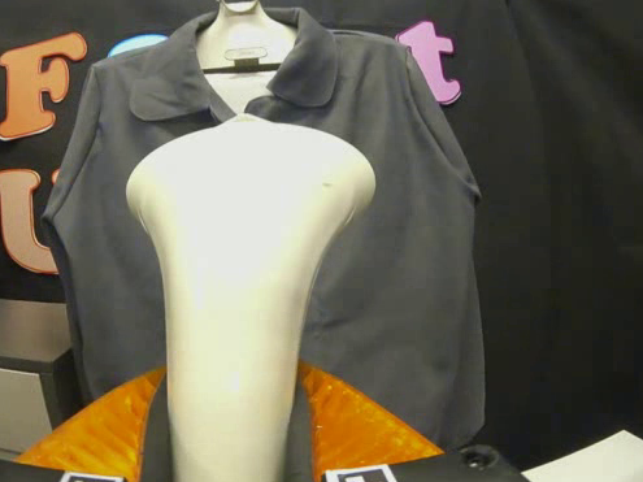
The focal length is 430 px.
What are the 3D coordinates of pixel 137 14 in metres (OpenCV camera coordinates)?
(-0.505, -0.747, 0.975)

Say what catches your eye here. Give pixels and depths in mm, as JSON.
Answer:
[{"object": "shirt", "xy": [413, 252], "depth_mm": 433}, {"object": "steamer", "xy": [238, 317], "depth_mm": 120}]

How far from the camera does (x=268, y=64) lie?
44.9cm

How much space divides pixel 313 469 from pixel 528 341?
133.7cm

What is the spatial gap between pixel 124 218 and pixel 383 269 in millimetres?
273

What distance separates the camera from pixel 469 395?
0.44m

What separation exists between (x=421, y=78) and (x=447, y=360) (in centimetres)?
35.9

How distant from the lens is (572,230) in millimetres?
1141

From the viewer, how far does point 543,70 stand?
3.844 feet

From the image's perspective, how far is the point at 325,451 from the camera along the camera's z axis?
96mm

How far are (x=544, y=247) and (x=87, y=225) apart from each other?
125.4cm

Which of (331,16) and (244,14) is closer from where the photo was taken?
(244,14)

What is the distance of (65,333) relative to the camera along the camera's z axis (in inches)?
18.31

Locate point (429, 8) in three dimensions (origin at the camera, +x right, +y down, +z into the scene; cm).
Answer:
(38.5, -80.7, 112.5)

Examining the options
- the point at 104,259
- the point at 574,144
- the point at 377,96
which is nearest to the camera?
the point at 104,259

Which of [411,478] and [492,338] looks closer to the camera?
[411,478]

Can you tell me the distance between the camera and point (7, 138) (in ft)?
3.01

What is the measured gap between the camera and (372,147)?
1.459 feet
